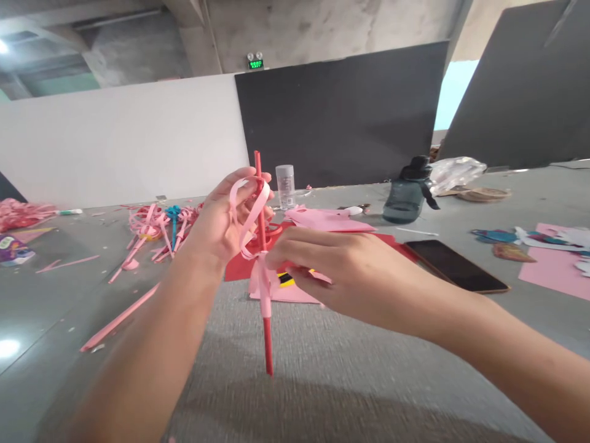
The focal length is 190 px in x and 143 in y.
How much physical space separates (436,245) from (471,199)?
364mm

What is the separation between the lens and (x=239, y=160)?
2.759 ft

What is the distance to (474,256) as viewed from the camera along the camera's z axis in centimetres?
47.2

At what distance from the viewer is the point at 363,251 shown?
5.58 inches

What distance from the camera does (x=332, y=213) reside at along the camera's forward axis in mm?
665

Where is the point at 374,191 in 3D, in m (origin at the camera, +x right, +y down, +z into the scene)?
(0.315, -0.165, 0.869)

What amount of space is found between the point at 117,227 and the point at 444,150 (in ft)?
4.465

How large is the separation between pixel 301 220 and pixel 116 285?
531mm

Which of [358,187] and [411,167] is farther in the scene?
[358,187]

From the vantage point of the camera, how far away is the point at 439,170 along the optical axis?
755 mm

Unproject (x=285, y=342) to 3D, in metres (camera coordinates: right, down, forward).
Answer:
(-0.016, 0.237, 0.285)

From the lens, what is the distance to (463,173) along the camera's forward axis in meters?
0.750

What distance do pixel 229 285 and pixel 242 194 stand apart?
285mm

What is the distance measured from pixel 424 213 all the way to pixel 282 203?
1.420 feet

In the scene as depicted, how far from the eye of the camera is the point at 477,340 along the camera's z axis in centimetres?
13.4

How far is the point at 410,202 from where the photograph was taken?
577 mm

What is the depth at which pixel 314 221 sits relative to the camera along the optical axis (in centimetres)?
60.2

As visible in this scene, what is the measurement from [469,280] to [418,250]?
105mm

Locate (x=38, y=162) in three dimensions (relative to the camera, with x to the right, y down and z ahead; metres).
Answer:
(-1.445, -0.444, 0.848)
